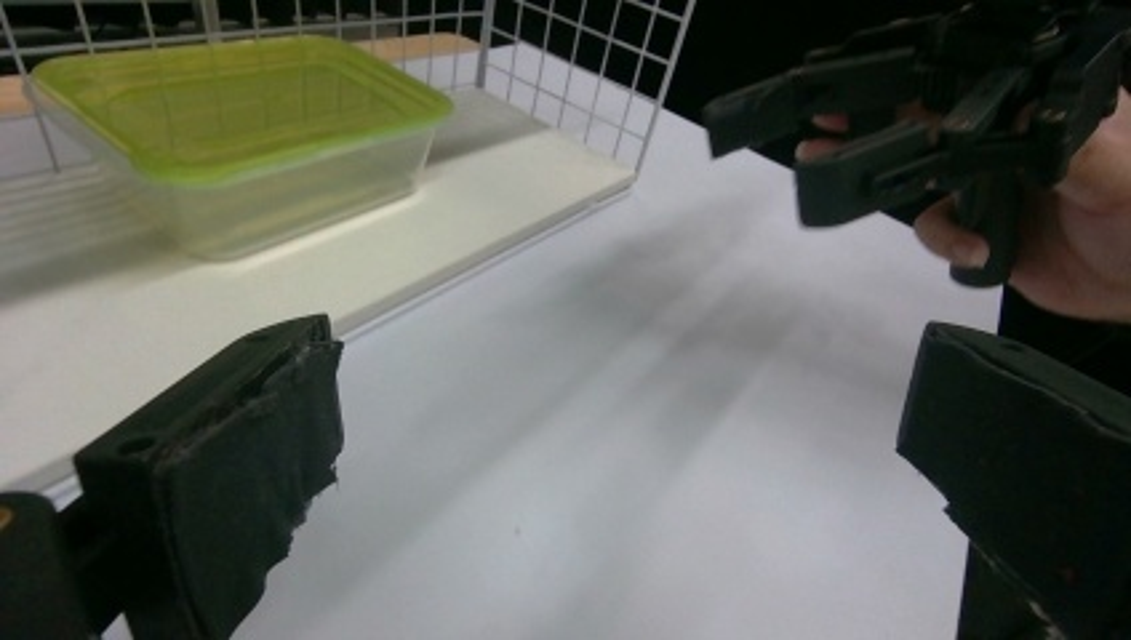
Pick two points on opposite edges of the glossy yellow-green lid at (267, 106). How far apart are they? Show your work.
Actual size: about 14.9 cm
Opposite edges: (85, 123), (439, 92)
Size in the image = sqrt((439 - 85)^2 + (123 - 92)^2) = 355 px
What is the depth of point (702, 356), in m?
0.296
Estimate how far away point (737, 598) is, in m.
0.201
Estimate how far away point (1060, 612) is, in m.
0.068
